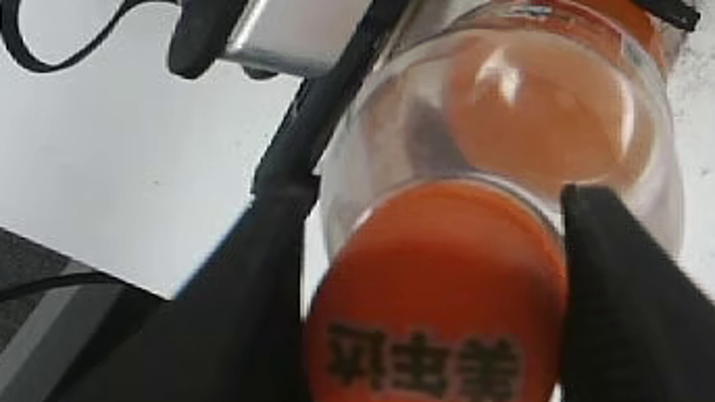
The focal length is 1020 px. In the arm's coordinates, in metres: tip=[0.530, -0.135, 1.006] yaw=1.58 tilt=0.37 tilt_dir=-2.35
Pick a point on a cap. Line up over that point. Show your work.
Cap: at (434, 319)
Where the gripper would land: (436, 274)
Gap right in the picture ≈ 0.003 m
Gap up in the picture ≈ 0.001 m
Picture right, in the arm's axes = (cos(yaw), sin(yaw)) = (cos(1.58), sin(1.58)) = (-0.009, 1.000)
Picture up, in the arm's axes = (-sin(yaw), cos(yaw)) = (-1.000, -0.009)
Move = gap right * picture right + gap up * picture up = 0.003 * (-0.009, 1.000) + 0.001 * (-1.000, -0.009) = (-0.001, 0.003) m
Target = tip + move = (0.530, -0.135) + (-0.001, 0.003) = (0.529, -0.132) m
Length of the move = sqrt((-0.001)^2 + 0.003^2) = 0.003 m
Lined up already (within 0.02 m)? 0.003 < 0.02, so yes
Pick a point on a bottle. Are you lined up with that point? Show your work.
Bottle: at (532, 98)
Where the gripper would land: (436, 274)
Gap right in the picture ≈ 0.005 m
Gap up in the picture ≈ 0.014 m
Picture right, in the arm's axes = (cos(yaw), sin(yaw)) = (cos(1.58), sin(1.58)) = (-0.009, 1.000)
Picture up, in the arm's axes = (-sin(yaw), cos(yaw)) = (-1.000, -0.009)
Move = gap right * picture right + gap up * picture up = 0.005 * (-0.009, 1.000) + 0.014 * (-1.000, -0.009) = (-0.014, 0.005) m
Target = tip + move = (0.530, -0.135) + (-0.014, 0.005) = (0.516, -0.130) m
Length of the move = sqrt((-0.014)^2 + 0.005^2) = 0.015 m
Lined up (within 0.02 m)? 0.015 < 0.02, so yes
